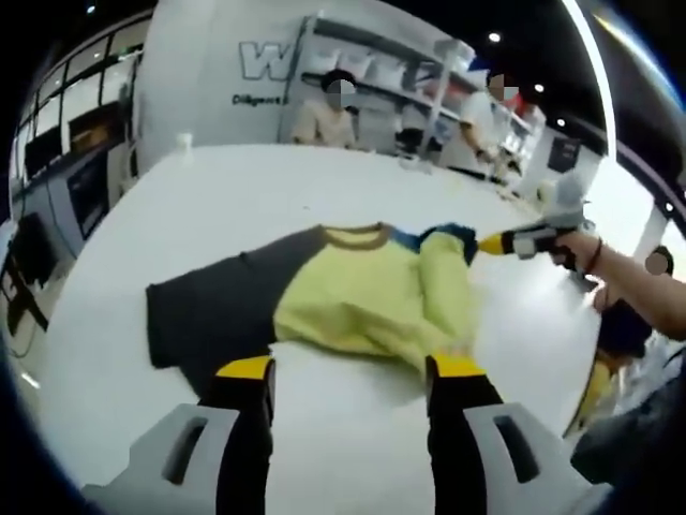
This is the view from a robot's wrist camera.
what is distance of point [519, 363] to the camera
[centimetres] Looks like 20.1 cm.
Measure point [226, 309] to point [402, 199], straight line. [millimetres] I'd say 428 mm.
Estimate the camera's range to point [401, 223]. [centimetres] I'd say 40.5 cm.
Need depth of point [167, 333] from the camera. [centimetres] The depth is 16.4 cm.
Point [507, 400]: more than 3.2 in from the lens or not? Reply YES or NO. YES
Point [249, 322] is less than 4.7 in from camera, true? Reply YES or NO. NO
